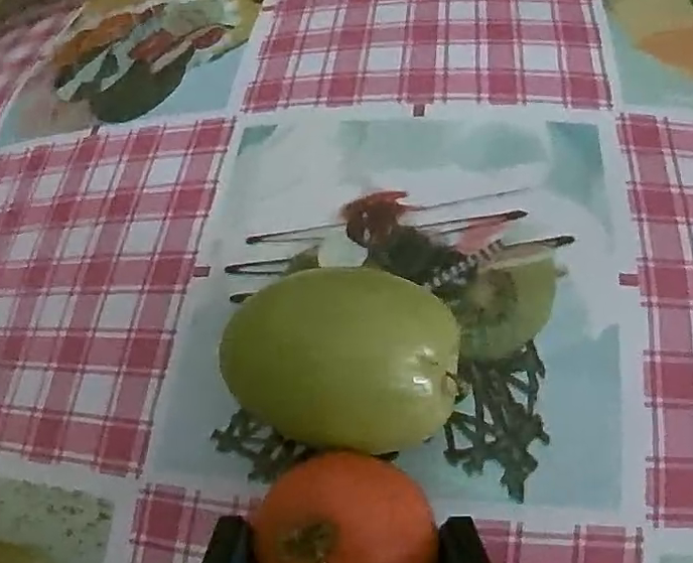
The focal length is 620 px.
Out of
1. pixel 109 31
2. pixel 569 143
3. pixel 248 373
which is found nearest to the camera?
pixel 248 373

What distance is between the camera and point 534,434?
134 mm

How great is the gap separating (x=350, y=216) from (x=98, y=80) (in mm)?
142

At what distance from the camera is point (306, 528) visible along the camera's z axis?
10.0cm

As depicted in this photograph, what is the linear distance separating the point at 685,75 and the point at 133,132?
0.642 ft

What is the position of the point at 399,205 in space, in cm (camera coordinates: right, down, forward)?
(1.5, -2.2, 17.4)

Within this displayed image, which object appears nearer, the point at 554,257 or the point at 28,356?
the point at 554,257

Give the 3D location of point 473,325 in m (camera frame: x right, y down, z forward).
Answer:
(0.031, 0.011, 0.150)

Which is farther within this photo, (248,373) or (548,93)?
(548,93)

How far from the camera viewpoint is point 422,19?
0.213 meters

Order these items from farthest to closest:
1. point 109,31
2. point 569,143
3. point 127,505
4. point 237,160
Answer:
point 109,31 → point 237,160 → point 569,143 → point 127,505

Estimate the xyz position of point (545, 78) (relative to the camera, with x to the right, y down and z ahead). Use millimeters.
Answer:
(64, -68, 189)

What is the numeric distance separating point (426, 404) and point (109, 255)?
12.0cm

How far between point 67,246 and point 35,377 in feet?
0.157

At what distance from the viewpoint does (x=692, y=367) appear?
13.3 cm

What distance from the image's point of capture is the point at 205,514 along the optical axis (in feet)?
0.458

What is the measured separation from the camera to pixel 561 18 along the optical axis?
0.202 meters

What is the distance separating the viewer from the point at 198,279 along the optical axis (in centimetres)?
17.6

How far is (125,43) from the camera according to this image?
0.249 m

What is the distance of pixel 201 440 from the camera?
150mm

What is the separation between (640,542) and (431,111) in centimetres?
13.8

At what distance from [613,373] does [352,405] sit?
0.066m

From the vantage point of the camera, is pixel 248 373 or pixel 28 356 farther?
pixel 28 356
